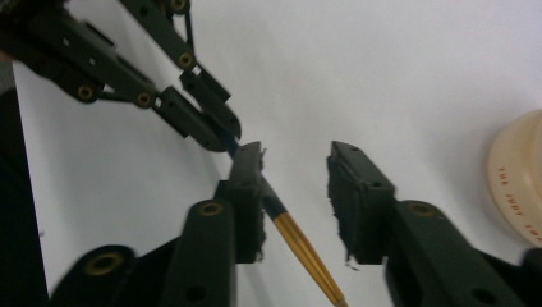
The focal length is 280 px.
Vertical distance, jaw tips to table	82 mm.
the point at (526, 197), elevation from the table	30 mm.
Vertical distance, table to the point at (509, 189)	23 mm.
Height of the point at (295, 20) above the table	0 mm.
